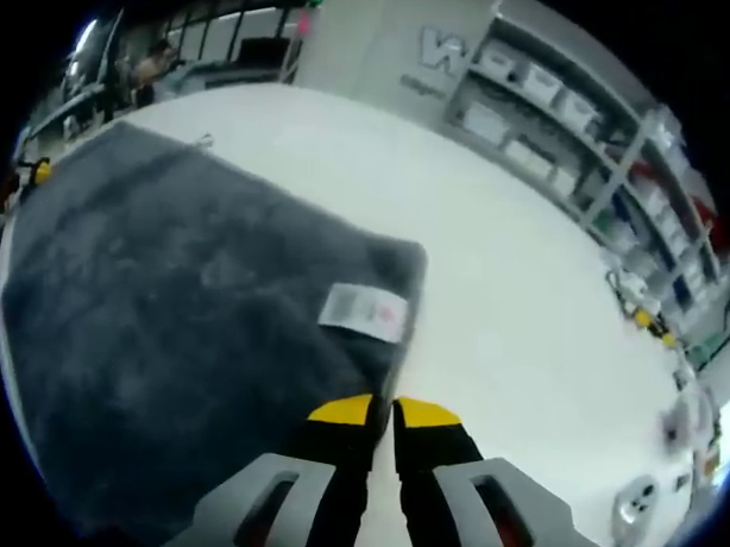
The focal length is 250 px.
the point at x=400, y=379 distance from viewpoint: 140 mm
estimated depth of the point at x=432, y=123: 2131 mm
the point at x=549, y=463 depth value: 111 mm
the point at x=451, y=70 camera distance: 1724 mm
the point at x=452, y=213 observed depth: 320 mm
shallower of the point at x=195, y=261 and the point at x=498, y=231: the point at x=195, y=261
